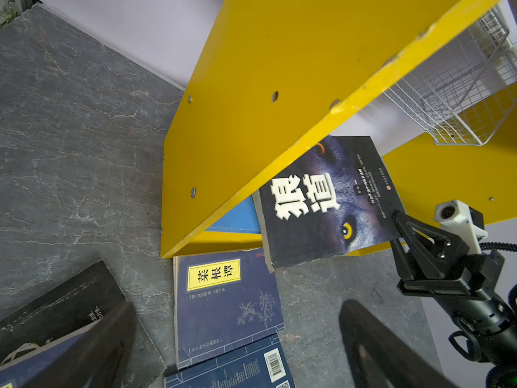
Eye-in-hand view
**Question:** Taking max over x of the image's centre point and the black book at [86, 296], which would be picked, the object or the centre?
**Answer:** The centre.

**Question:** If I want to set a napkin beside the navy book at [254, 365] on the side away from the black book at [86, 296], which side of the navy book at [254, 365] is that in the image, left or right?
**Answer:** Right.

